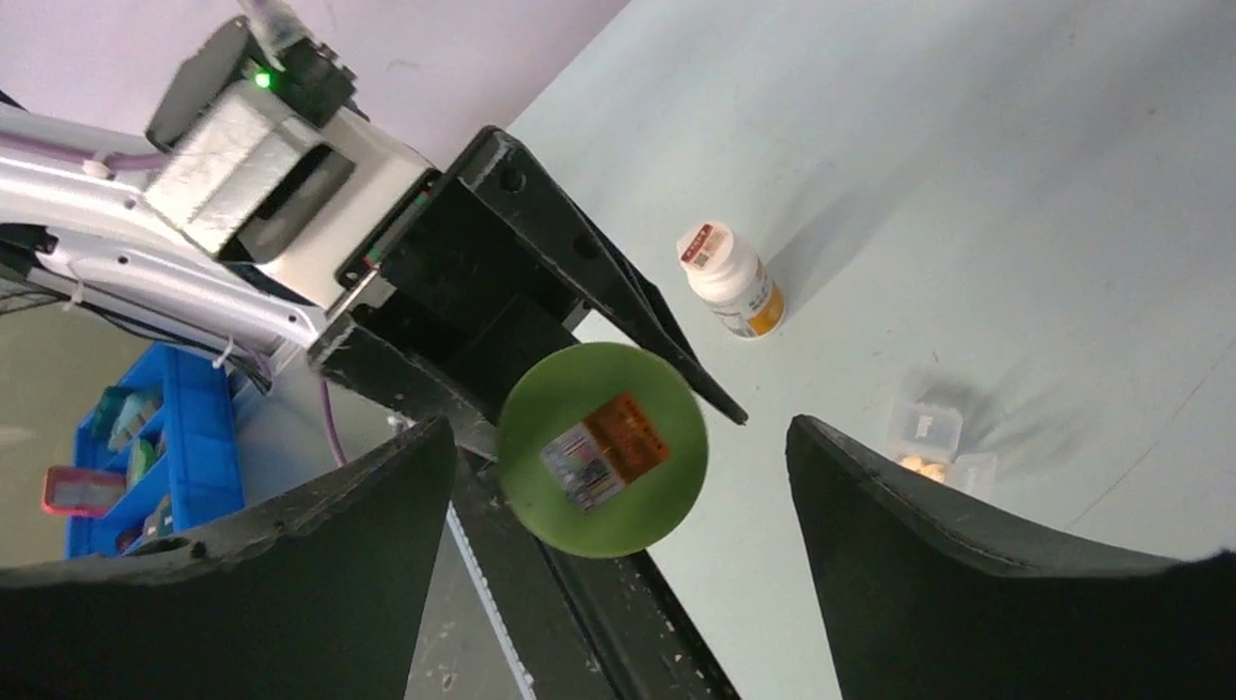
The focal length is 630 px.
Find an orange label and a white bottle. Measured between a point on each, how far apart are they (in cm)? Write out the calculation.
Orange label: pixel (633, 448), depth ≈ 14.2 cm
White bottle: pixel (732, 283), depth ≈ 41.8 cm
Gap in the image plane ≈ 9.8 cm
Depth gap = 41.8 - 14.2 = 27.6 cm
Straight-line distance = √(gap in the image plane² + depth gap²) = √(9.8² + 27.6²) = 29.3 cm
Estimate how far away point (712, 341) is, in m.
0.51
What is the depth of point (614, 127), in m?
0.66
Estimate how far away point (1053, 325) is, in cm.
38.8
